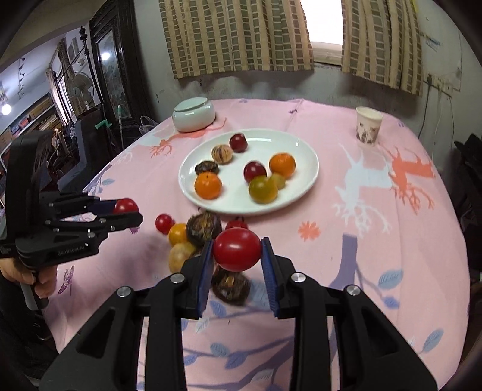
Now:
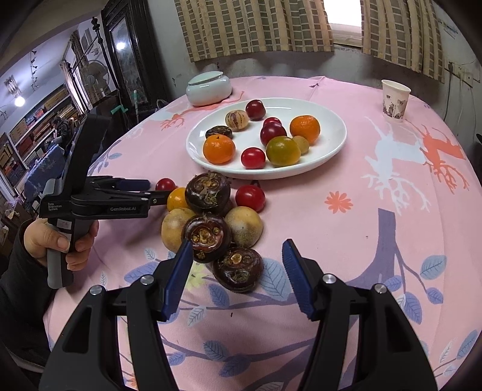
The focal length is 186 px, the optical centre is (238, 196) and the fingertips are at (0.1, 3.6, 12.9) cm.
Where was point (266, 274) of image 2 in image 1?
[253, 290]
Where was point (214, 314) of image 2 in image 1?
[215, 322]
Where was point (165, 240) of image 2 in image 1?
[172, 268]
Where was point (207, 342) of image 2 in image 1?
[212, 344]
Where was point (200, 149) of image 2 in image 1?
[191, 184]
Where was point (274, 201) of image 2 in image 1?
[256, 232]
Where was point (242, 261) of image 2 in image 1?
[235, 283]
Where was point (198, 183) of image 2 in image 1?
[196, 222]
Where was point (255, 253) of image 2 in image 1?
[244, 276]
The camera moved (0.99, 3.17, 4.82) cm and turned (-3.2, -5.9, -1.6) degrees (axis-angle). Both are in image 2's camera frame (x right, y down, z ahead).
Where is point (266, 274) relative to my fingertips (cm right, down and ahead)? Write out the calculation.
Match in image 1: (253, 290)
Lens distortion: small
Corrected for the turn = (253, 290) rotated by (3.2, 5.9, 1.6) degrees = (269, 279)
Disparity in y = 279 - 274 = 5 px, too small to triangulate
Depth by eye ≈ 15.5 cm
Right of the camera ≈ 2.5 cm
Down from the camera ≈ 7.0 cm
From the fingertips = (right, down, depth) - fingertips = (2.5, 7.0, 15.5) - (0.1, 3.6, 12.9) = (2.4, 3.4, 2.6) cm
Would the fingertips close on that exact spot? no
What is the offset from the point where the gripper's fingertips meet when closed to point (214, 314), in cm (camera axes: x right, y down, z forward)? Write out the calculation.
Match in image 1: (215, 322)
Lens distortion: too large to triangulate
Depth by eye ≈ 13.7 cm
Right of the camera ≈ -2.1 cm
Down from the camera ≈ 10.3 cm
From the fingertips = (right, down, depth) - fingertips = (-2.1, 10.3, 13.7) - (0.1, 3.6, 12.9) = (-2.2, 6.7, 0.8) cm
Would the fingertips close on that exact spot? no
